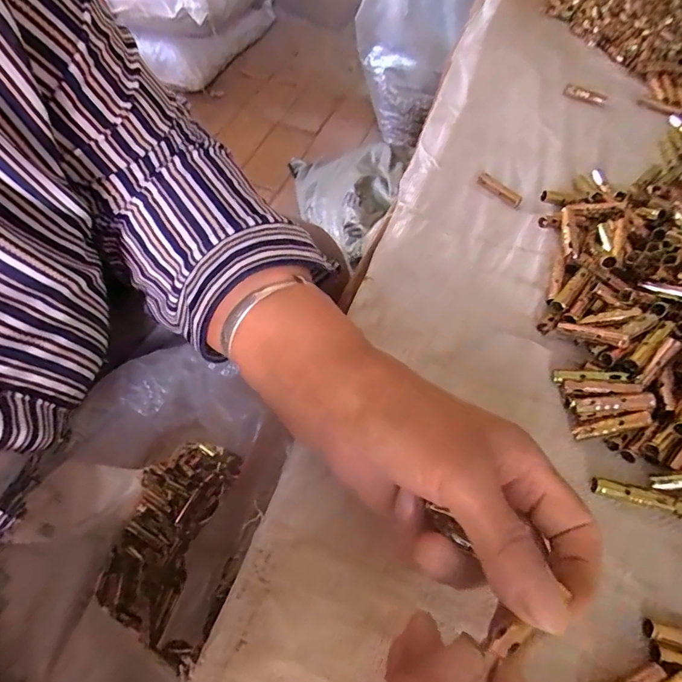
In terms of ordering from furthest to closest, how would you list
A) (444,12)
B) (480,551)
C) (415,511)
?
1. (444,12)
2. (415,511)
3. (480,551)

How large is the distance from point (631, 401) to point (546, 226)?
0.481 feet

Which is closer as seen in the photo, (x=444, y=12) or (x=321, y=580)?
(x=321, y=580)

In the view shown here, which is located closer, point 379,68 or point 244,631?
point 244,631

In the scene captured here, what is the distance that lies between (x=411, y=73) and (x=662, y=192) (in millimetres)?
959

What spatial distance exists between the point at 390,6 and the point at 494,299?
1.025m

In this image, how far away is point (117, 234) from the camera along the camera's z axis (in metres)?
0.280

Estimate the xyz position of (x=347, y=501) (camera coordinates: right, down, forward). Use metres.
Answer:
(0.003, 0.080, 0.229)

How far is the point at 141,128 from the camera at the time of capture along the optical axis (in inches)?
9.58

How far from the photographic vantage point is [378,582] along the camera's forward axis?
0.221m

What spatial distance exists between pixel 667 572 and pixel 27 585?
1.277 ft

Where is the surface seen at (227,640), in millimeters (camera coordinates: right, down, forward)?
(-50, 133, 203)

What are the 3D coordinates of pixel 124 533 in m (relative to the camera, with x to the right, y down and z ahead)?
(-0.217, 0.193, 0.458)

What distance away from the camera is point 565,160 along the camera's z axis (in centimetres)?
38.1

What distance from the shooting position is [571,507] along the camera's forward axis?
0.630ft

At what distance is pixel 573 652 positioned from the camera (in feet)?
0.705

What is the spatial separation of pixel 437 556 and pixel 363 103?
4.586 feet

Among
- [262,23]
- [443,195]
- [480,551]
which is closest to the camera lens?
[480,551]

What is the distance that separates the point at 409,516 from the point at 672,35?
0.564 meters

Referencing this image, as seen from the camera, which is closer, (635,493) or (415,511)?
(415,511)

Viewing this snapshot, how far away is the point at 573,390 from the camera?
264 millimetres

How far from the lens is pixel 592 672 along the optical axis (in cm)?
21.0

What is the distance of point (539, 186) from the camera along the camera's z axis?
371 millimetres
